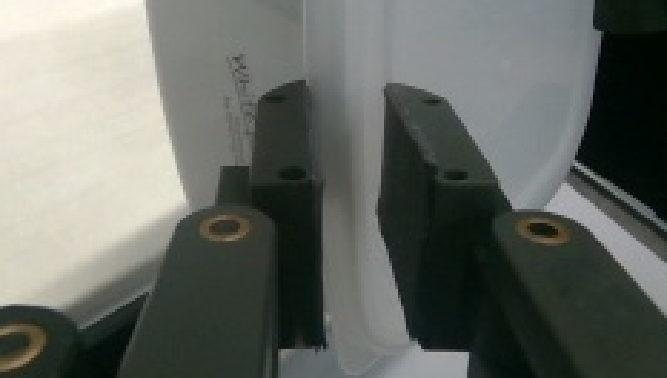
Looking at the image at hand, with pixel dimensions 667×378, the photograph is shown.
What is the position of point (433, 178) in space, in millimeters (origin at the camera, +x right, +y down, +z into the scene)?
(13, -1, 81)

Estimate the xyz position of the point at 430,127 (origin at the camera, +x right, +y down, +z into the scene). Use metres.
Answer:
(0.015, -0.010, 0.095)

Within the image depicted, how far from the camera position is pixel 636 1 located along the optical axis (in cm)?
17.2

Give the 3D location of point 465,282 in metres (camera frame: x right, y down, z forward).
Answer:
(0.017, 0.012, 0.083)

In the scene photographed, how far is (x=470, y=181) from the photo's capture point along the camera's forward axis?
0.080 meters

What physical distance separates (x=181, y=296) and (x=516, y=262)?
36 millimetres

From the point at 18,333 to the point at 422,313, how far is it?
0.167 feet

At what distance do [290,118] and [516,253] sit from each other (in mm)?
42

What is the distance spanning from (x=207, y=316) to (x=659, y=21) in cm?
16.7

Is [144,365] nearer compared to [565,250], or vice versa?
[144,365]

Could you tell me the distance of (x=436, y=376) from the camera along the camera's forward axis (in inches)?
16.34

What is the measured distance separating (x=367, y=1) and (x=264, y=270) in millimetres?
60

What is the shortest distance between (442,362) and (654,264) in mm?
253

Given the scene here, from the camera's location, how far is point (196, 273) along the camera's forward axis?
64 mm

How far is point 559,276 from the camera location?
68 mm

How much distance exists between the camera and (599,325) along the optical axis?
0.062 meters

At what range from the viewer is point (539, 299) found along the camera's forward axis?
0.064 m

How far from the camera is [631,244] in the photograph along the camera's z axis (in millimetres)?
568

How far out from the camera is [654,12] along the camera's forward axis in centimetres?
17.3
